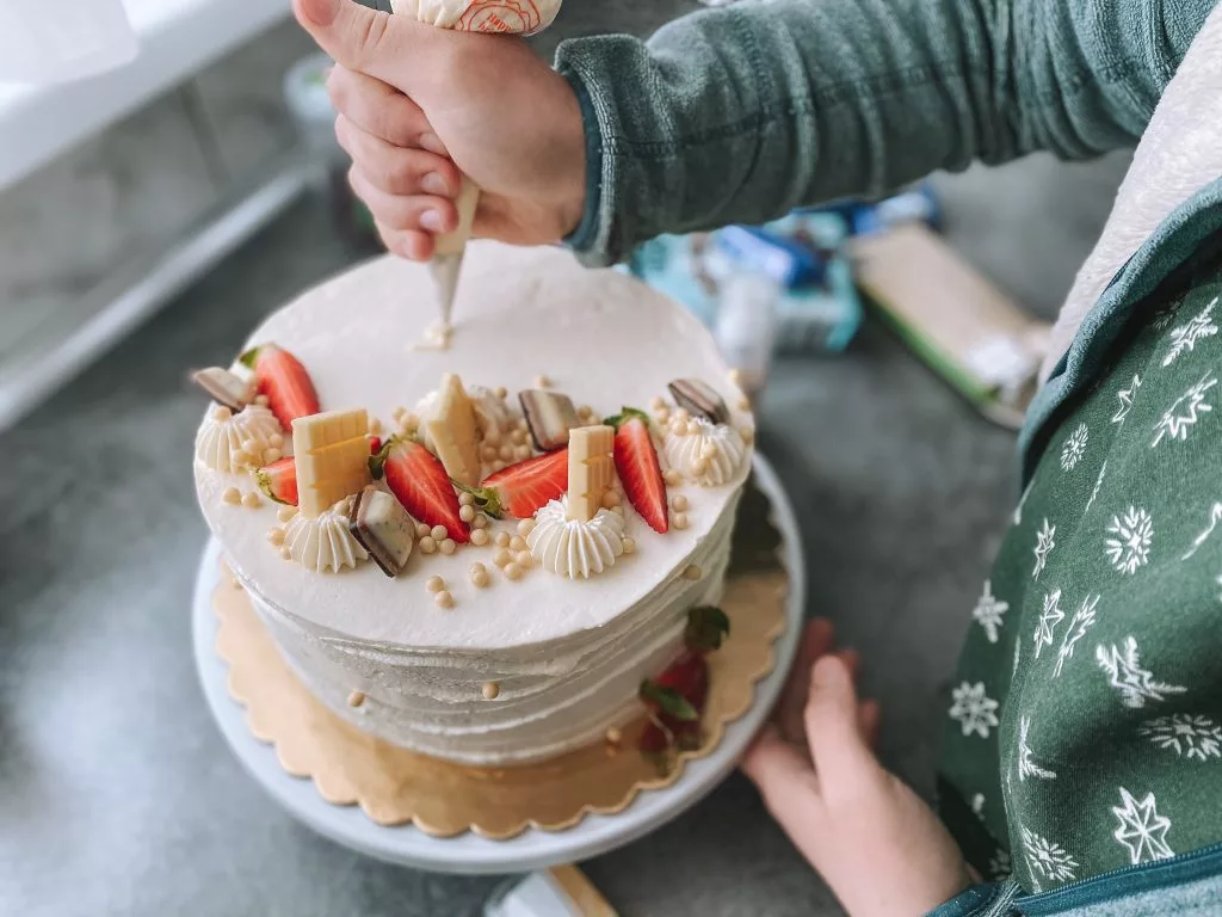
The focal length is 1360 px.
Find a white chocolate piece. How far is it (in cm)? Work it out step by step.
Position in the image: (329, 457)
Opposite edges: (312, 517), (344, 411)
Size in the image = √((344 − 312)² + (517 − 411)²) = 111 px
True size ≈ 3.8 cm
Depth = focal length × true size / size in the image = 1360 × 3.8 / 111 = 46.6 cm
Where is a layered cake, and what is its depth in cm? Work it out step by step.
Position in the image: (482, 502)
Opposite edges: (204, 418), (722, 570)
Size in the image = √((722 − 204)² + (570 − 418)²) = 540 px
True size ≈ 19.6 cm
Depth = focal length × true size / size in the image = 1360 × 19.6 / 540 = 49.4 cm
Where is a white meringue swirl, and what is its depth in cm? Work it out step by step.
Position in the image: (575, 541)
Opposite edges: (526, 536), (622, 546)
Size in the image = √((622 − 526)² + (546 − 536)²) = 97 px
True size ≈ 3.3 cm
Depth = focal length × true size / size in the image = 1360 × 3.3 / 97 = 46.3 cm
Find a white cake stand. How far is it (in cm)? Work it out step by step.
Position in the image: (535, 837)
Opposite edges: (260, 779), (764, 715)
Size in the image = √((764 − 260)² + (779 − 715)²) = 508 px
True size ≈ 19.7 cm
Depth = focal length × true size / size in the image = 1360 × 19.7 / 508 = 52.7 cm
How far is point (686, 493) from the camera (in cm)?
49.7
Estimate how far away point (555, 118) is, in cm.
47.2
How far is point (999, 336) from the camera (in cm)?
73.9
